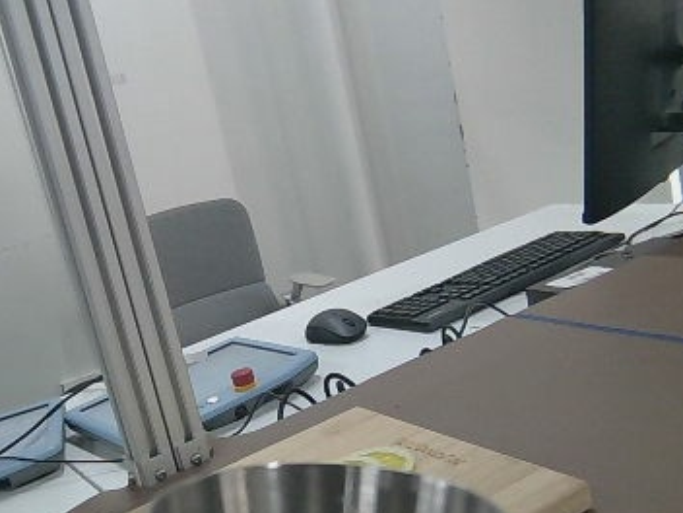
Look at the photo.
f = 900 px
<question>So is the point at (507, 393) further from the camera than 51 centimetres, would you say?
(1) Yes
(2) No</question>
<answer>1</answer>
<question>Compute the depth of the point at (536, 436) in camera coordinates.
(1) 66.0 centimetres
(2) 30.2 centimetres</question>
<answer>1</answer>
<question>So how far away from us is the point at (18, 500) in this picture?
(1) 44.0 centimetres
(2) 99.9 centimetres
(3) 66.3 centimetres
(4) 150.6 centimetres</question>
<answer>2</answer>
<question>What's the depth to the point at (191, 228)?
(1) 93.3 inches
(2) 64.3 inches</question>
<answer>1</answer>
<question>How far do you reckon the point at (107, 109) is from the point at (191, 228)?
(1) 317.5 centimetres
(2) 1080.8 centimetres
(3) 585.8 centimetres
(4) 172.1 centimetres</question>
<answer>4</answer>
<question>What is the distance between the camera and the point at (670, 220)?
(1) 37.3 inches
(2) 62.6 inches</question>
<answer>2</answer>
